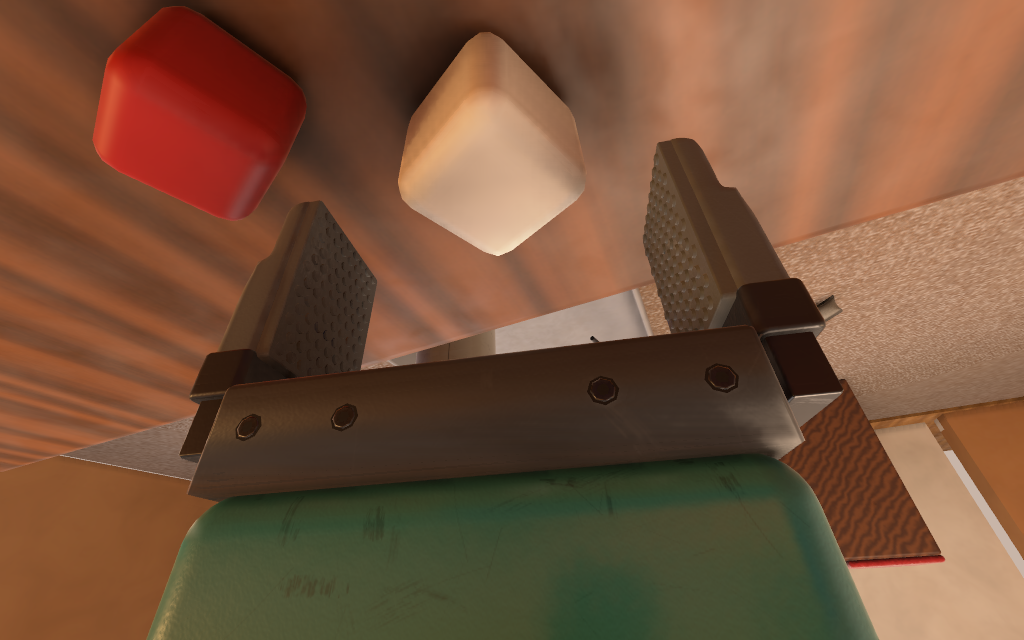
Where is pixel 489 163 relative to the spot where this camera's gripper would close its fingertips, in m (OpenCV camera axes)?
(0.000, -0.011, -0.020)

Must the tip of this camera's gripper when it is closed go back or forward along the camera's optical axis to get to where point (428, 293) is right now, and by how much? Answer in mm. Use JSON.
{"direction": "forward", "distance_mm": 97}

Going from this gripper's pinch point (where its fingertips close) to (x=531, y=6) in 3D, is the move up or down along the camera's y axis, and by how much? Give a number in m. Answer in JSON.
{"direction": "up", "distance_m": 0.060}

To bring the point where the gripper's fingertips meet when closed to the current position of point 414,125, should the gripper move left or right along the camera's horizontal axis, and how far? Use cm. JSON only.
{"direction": "left", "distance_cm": 2.5}

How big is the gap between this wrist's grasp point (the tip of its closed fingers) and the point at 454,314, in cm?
12.2

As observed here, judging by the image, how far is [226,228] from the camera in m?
0.18

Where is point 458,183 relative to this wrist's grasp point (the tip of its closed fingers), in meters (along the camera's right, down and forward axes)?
(-0.009, -0.007, -0.015)

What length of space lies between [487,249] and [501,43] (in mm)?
59

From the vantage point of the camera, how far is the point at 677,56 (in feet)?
0.42

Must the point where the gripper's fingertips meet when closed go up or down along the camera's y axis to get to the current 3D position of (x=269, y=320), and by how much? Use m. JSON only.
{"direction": "down", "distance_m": 0.031}

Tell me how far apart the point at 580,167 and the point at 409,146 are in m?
0.05

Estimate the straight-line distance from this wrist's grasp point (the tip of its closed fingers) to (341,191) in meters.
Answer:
0.08

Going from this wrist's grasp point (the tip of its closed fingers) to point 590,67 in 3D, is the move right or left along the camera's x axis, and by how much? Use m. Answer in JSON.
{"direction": "right", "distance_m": 0.031}

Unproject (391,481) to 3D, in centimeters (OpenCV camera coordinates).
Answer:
(-1.9, 2.5, 6.3)

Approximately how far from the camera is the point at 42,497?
2.67 m

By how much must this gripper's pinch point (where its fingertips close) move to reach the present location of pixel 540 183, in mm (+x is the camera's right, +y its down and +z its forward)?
(14, -8, -14)

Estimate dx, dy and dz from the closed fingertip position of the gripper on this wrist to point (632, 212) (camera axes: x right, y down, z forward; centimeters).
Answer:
(6.0, -1.8, 5.5)

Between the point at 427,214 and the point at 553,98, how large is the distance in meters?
0.05

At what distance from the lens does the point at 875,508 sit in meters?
1.92

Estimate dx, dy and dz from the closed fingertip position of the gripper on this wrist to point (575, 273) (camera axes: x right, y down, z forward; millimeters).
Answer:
(39, 6, 88)
